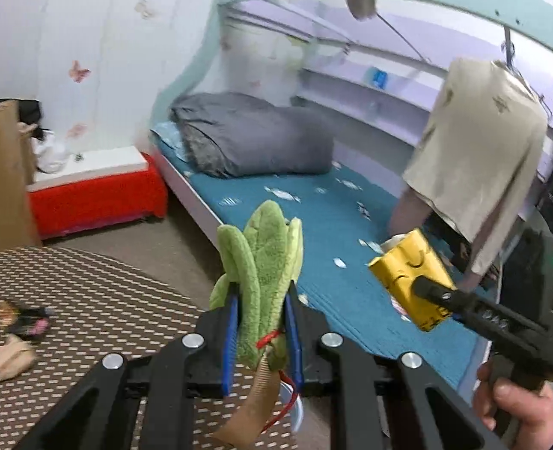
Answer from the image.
- green plush leafy toy (x, y): (262, 254)
- pixel of the red stool: (95, 198)
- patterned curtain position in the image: not in frame
- depth at the grey pillow (centimetres): 123
- the spot at (187, 161) distance from lens (centimetres): 127
- the round patterned table located at (95, 310) depth from viewpoint (centimetres): 24
